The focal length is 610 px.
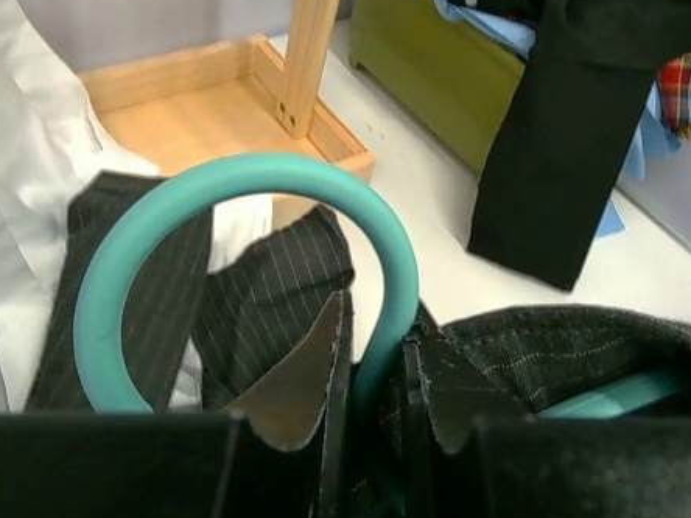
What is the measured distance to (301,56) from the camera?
0.616 m

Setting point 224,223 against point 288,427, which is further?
point 224,223

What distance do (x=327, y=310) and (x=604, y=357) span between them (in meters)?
0.072

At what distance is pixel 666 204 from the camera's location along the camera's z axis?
0.748 m

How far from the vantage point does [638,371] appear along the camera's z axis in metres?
0.148

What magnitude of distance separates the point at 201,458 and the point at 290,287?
0.409m

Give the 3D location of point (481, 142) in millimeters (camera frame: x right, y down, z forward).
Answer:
(153, -131, 665)

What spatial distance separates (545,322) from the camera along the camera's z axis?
152 mm

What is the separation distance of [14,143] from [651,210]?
711 millimetres

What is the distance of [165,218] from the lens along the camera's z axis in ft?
0.312

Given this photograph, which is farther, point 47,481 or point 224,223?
point 224,223

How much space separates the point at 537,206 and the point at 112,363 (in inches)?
21.86

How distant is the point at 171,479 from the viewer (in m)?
0.036

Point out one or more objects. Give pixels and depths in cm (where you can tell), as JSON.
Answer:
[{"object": "green bin", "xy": [436, 56], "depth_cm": 65.7}, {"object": "teal hanger", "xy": [249, 189]}]

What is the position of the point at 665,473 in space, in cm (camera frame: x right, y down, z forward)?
(1.7, 1.1, 3.1)

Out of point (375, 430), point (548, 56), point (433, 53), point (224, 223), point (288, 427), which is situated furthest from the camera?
point (433, 53)

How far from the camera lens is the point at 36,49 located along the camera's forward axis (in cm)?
59.7

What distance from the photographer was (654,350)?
0.146 metres
